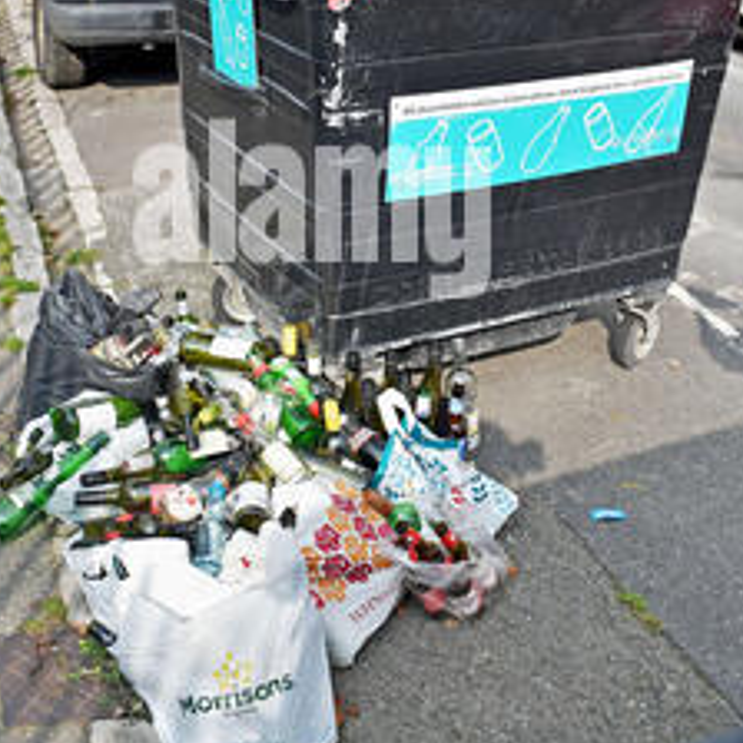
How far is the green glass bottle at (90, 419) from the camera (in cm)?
331.4
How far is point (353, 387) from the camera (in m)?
3.531
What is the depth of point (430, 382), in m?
3.633
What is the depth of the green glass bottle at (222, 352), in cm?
359.0
